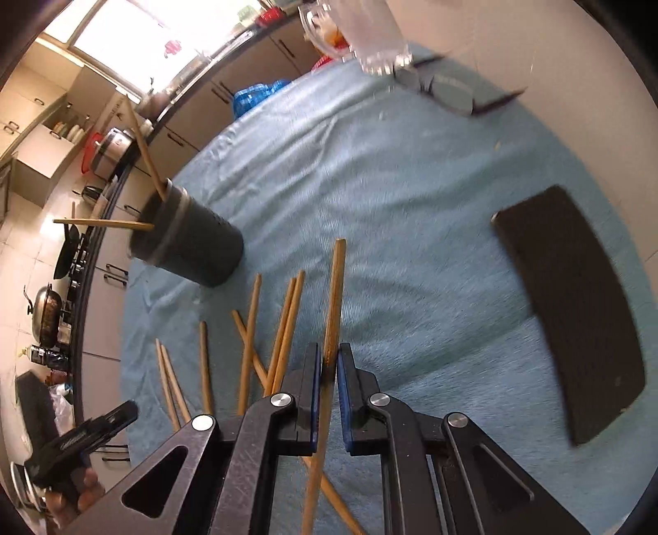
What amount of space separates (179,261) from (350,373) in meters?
0.188

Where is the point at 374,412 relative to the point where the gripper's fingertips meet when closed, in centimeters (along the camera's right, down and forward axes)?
(1.5, 0.4, -5.7)

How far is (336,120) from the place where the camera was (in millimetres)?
249

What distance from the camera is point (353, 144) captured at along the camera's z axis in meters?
0.225

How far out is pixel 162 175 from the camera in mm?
1259

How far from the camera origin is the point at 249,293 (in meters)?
0.227

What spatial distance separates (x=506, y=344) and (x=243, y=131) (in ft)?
1.514

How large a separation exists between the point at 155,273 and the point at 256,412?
0.396 m

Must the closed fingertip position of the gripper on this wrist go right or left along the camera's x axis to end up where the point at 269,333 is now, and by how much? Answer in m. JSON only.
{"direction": "left", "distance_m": 0.046}

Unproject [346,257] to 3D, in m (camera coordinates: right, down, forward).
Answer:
(0.016, -0.020, 0.189)

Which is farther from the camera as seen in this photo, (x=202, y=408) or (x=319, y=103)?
(x=319, y=103)

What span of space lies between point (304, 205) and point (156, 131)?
4.697 feet

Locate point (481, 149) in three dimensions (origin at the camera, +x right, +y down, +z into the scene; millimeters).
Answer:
(130, -112, 157)

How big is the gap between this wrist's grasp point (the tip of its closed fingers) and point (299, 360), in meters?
0.060

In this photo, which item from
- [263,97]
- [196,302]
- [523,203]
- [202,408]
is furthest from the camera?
[263,97]

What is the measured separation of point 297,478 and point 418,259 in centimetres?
18.3

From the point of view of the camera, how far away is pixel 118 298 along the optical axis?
85.6 centimetres

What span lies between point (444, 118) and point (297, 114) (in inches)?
8.30

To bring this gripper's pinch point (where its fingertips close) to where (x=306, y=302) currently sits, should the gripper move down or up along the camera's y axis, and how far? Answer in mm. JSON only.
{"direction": "up", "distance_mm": 23}

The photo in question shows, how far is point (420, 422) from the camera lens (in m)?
0.067

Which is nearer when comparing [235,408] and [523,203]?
[523,203]

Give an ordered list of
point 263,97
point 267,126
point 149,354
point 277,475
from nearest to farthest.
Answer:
point 277,475, point 149,354, point 267,126, point 263,97

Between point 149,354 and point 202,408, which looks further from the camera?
point 149,354

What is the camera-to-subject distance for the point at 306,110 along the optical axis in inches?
11.48

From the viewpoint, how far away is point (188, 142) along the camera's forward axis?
1.136m

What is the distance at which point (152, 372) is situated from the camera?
282 millimetres

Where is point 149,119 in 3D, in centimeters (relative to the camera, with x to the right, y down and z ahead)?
(-116.4, -109.9, 110.0)
